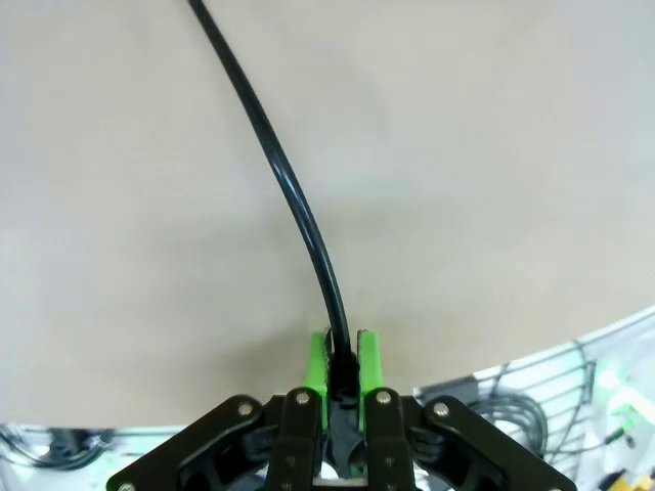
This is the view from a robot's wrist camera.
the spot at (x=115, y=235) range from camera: 179 millimeters
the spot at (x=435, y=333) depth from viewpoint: 193 millimeters
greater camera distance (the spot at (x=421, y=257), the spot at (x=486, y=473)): the spot at (x=421, y=257)
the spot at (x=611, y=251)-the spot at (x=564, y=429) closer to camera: the spot at (x=611, y=251)
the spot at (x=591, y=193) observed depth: 186 millimeters
